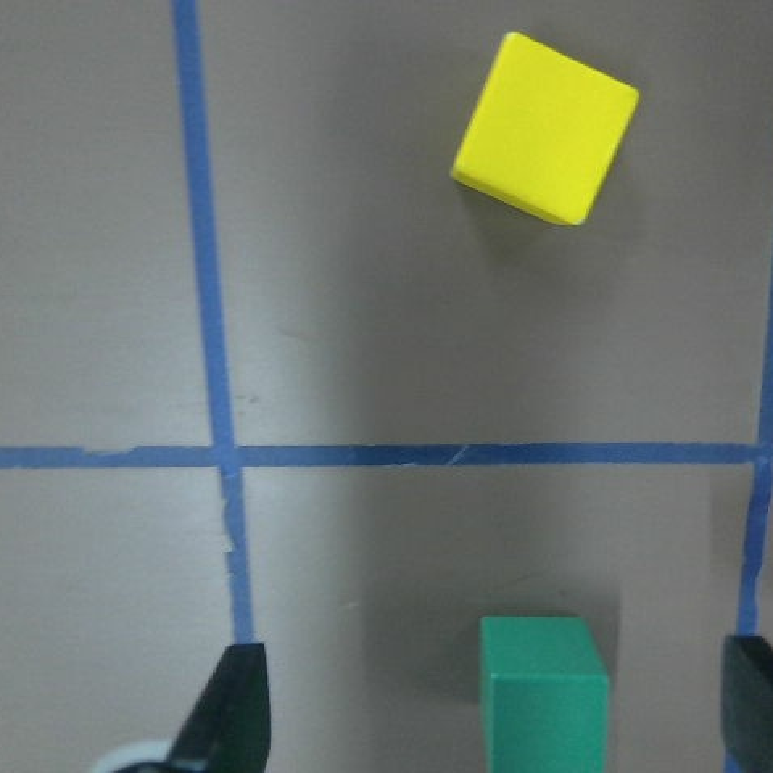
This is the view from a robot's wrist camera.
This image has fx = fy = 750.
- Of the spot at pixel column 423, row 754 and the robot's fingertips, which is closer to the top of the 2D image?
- the robot's fingertips
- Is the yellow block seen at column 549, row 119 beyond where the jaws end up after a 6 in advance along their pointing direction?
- nope
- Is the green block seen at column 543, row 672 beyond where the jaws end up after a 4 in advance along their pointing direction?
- yep
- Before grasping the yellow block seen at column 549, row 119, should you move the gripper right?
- yep
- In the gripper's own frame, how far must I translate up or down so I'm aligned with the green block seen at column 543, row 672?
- down 3.0 in
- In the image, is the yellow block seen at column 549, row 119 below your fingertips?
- nope
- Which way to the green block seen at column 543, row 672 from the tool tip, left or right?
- right
